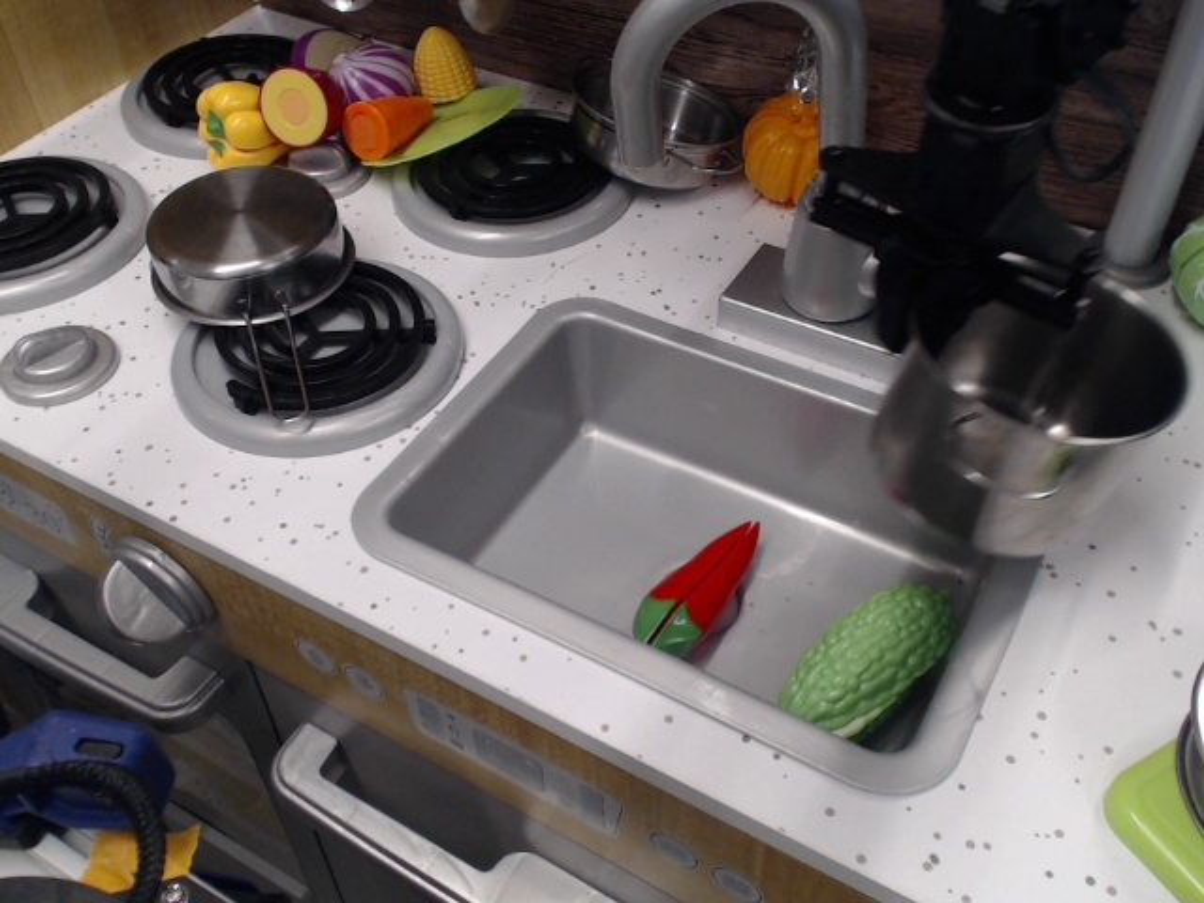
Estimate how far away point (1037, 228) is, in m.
0.377
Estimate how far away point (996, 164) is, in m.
0.353
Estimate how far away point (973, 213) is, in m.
0.370
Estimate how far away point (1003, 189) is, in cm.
36.7
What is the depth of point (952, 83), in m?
0.345
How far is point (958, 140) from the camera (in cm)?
35.5
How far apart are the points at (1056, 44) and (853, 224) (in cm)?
10.1
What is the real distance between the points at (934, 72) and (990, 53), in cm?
2.8
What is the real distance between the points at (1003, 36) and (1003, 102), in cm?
2.0
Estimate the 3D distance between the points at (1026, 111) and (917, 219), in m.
0.053
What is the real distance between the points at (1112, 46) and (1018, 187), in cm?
5.6
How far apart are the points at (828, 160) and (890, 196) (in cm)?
2.7
